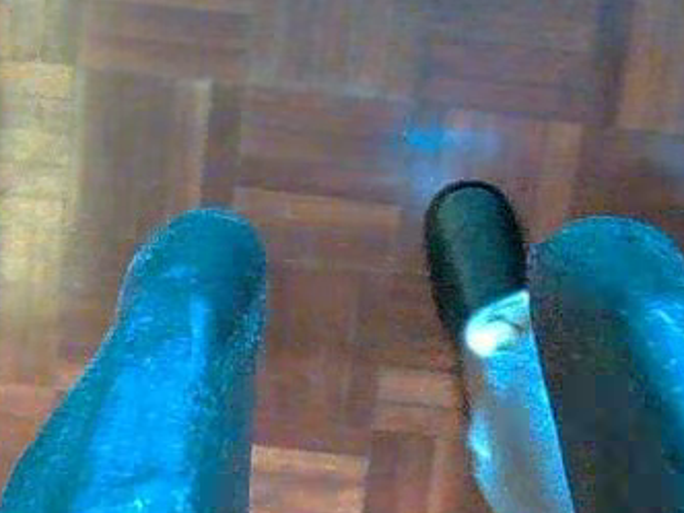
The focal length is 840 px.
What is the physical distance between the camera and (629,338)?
0.07 meters

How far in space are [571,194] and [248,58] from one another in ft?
0.90

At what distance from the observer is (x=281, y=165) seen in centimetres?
65.1

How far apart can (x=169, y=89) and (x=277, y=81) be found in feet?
0.28

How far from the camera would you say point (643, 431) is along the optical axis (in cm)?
7.0

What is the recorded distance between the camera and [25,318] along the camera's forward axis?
67.6cm

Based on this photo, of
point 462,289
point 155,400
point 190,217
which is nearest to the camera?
point 155,400

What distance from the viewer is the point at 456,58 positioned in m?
0.64

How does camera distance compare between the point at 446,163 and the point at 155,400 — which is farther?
the point at 446,163

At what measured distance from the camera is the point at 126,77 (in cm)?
64.3

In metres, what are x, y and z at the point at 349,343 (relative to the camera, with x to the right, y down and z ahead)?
(0.007, 0.070, 0.675)

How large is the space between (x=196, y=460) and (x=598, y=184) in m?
0.63

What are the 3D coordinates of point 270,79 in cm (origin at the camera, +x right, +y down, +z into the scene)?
(-5.5, -13.8, 64.0)

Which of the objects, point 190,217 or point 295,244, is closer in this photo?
point 190,217

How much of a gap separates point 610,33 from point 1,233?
50.9cm

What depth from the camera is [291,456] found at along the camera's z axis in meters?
0.69

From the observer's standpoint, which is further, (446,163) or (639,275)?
(446,163)

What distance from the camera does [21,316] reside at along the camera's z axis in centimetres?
67.6

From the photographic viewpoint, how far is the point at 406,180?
2.135 ft

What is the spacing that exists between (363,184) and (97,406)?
1.948 ft

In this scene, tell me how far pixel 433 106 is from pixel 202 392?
0.59 metres

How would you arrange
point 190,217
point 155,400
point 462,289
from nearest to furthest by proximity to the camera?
1. point 155,400
2. point 190,217
3. point 462,289

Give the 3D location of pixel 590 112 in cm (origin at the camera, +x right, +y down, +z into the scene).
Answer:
(19.5, -11.3, 64.1)
